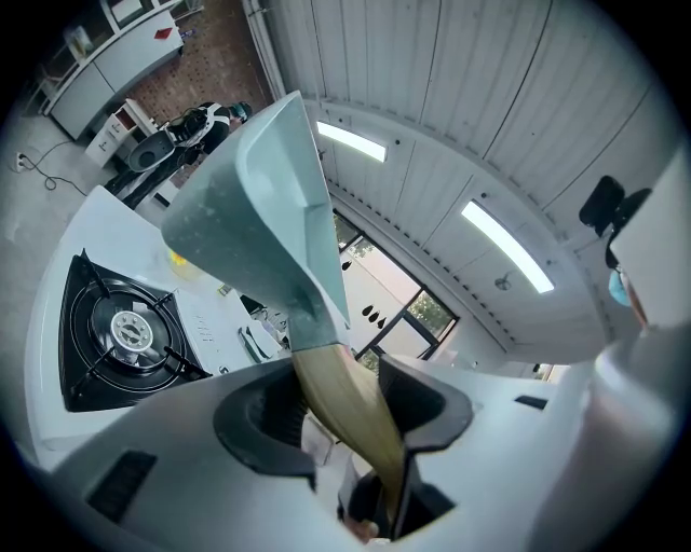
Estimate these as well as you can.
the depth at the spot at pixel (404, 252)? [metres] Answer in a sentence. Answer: The camera depth at the spot at pixel (404, 252) is 3.1 m.
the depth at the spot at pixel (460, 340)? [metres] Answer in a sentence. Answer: The camera depth at the spot at pixel (460, 340) is 2.4 m.
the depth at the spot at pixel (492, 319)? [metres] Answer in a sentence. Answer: The camera depth at the spot at pixel (492, 319) is 2.3 m.
